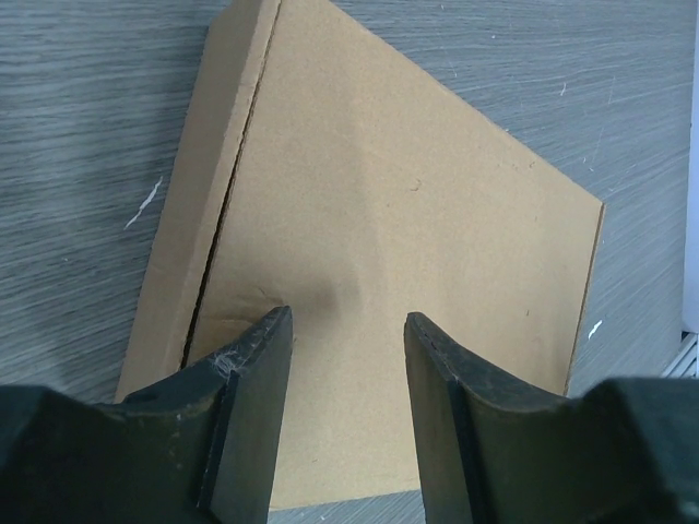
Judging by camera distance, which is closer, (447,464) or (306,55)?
(447,464)

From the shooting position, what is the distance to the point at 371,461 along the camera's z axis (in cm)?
18.4

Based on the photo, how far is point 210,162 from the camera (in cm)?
13.9

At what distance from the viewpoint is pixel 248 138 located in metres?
0.135

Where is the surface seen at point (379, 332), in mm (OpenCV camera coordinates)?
(12, 29, 179)

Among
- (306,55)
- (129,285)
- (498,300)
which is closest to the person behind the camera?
(306,55)

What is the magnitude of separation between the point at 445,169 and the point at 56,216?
0.157 m

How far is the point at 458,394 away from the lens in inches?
3.07

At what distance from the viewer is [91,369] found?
169mm

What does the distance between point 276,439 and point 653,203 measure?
0.558 meters

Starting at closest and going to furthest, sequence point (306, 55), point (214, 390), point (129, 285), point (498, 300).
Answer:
point (214, 390) < point (306, 55) < point (129, 285) < point (498, 300)

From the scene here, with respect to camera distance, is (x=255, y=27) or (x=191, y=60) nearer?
(x=255, y=27)

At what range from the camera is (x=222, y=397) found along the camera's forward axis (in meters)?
0.076

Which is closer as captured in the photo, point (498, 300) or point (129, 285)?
point (129, 285)

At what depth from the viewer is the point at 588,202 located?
0.281 m

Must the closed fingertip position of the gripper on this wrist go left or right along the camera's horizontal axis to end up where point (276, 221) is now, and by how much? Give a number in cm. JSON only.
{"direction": "left", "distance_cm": 2.2}

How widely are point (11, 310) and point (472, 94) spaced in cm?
27.7

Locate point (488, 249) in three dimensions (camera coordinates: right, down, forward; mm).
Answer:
(71, -7, 219)

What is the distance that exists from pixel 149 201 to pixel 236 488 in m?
0.130

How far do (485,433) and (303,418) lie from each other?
111 mm

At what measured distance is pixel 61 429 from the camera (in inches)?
1.49

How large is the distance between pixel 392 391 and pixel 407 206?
0.080m

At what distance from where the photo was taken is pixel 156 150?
0.174m

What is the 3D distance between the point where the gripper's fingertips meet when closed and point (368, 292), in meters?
0.026

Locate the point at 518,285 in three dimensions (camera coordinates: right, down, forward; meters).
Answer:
(0.095, 0.012, 0.241)

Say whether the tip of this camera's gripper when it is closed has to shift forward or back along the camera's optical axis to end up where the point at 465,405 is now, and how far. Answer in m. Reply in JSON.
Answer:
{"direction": "back", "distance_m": 0.078}

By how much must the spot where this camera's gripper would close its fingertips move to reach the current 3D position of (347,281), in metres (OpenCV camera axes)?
(0.001, -0.010, 0.017)
